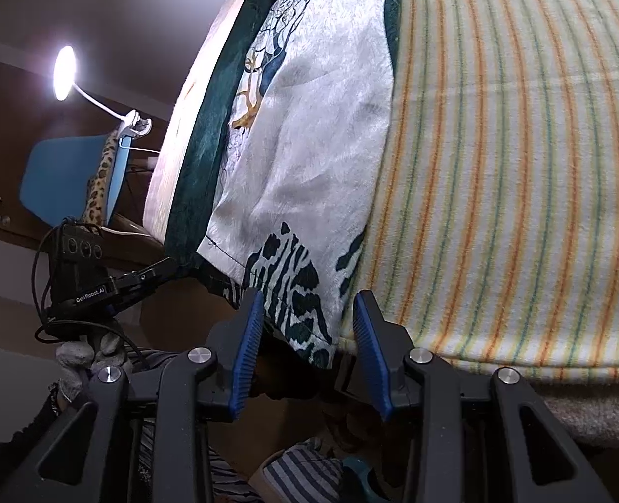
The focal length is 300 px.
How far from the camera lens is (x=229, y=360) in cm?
7.8

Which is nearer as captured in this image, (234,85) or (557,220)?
(557,220)

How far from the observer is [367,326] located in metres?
0.095

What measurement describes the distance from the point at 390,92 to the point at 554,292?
10.9 centimetres

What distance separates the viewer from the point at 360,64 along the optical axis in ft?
0.433

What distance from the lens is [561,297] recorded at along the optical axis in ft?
0.233

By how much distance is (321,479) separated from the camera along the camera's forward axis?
47.1 centimetres

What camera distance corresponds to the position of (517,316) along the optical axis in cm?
8.0

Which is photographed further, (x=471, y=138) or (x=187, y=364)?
(x=471, y=138)

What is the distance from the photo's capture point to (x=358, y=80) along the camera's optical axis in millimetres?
130

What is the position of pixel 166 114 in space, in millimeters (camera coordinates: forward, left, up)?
(1552, 863, 804)

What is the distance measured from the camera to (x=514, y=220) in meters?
0.085

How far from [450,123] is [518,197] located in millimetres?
41

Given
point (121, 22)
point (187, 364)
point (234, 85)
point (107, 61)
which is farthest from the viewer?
point (107, 61)

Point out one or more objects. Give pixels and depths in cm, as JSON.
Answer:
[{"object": "white garment", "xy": [317, 116], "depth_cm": 14.4}, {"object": "striped shoe", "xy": [302, 477], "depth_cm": 46.3}, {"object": "green garment", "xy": [203, 116], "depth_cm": 28.9}, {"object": "clip lamp", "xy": [65, 74], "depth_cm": 36.9}, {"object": "garments", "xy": [549, 156], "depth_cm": 7.6}, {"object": "blue chair", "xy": [70, 181], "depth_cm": 81.1}]

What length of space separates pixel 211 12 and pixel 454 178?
0.943m

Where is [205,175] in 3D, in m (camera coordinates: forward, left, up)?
(0.241, 0.088, 0.062)

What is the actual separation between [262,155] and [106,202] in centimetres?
77.0
